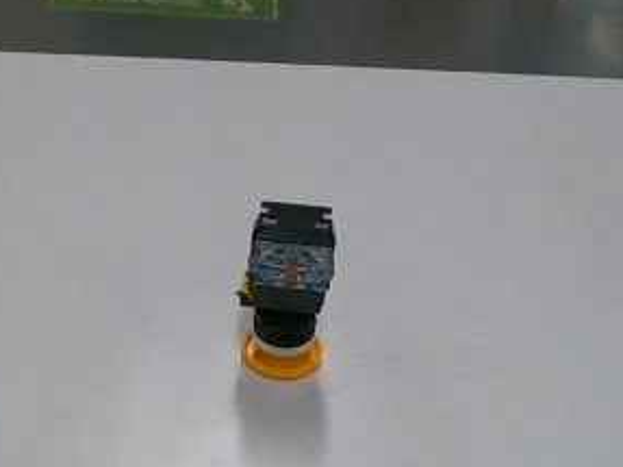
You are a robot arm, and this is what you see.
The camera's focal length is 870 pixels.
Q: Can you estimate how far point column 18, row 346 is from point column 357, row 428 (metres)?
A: Around 0.162 metres.
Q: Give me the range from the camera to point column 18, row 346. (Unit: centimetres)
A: 40.1 centimetres or so.
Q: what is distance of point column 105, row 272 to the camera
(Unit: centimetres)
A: Roughly 45.6 centimetres.
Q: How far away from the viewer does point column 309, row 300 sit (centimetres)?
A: The depth is 37.2 centimetres.
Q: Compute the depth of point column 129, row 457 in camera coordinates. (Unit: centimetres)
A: About 34.7 centimetres.
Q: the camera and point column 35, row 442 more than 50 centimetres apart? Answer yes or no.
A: no
